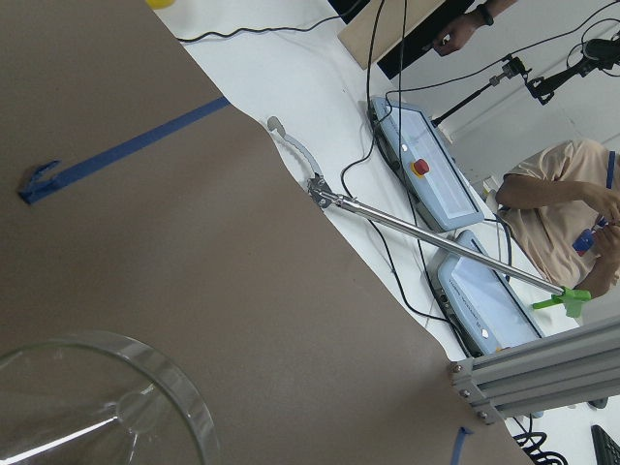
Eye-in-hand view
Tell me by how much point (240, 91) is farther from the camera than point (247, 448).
18.6 in
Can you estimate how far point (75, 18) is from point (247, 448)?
13.6 in
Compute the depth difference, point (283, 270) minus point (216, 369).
3.3 in
